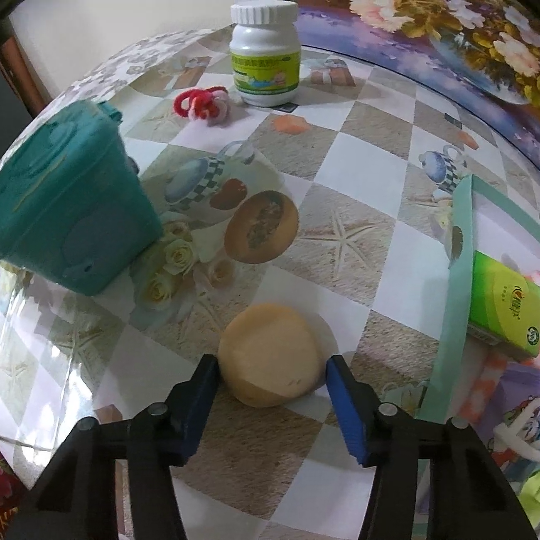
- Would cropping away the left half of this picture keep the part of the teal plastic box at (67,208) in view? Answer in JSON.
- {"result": "no"}
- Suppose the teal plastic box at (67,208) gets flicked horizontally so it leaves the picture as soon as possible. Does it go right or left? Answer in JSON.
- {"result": "left"}
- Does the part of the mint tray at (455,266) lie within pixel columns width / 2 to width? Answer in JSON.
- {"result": "yes"}
